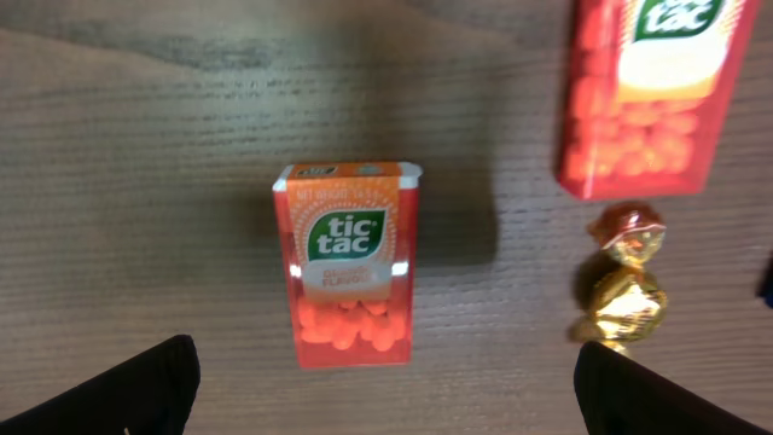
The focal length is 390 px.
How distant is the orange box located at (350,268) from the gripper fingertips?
2.6 cm.
